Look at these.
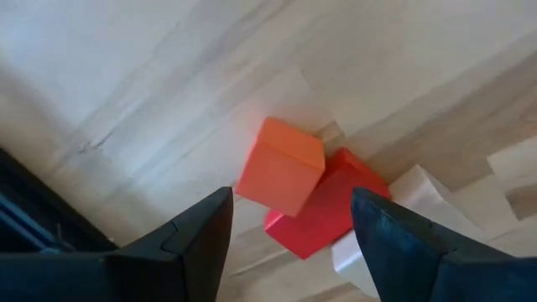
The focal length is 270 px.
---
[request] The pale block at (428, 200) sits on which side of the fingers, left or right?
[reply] Right
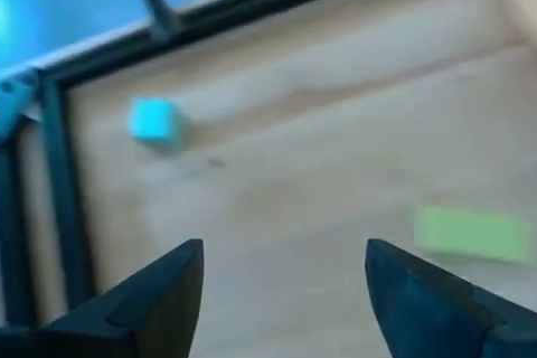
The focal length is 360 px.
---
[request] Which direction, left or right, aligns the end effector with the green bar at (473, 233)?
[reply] Right
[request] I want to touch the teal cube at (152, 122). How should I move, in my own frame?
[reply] 9.3 centimeters to the left, 1.1 centimeters up and 19.5 centimeters forward
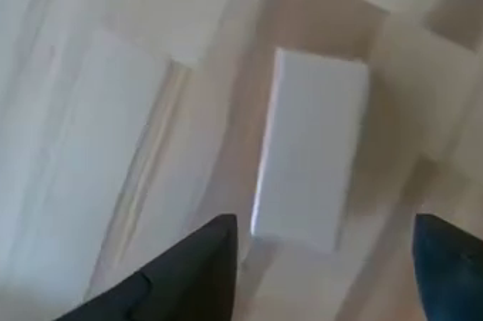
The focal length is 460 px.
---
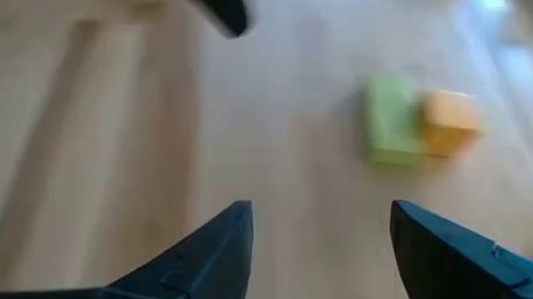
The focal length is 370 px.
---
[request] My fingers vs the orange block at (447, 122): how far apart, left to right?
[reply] 7.7 centimeters to the right
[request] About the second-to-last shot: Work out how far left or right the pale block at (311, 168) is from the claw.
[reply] 0.3 centimeters to the left
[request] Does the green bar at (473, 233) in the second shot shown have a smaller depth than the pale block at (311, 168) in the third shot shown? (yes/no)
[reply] No
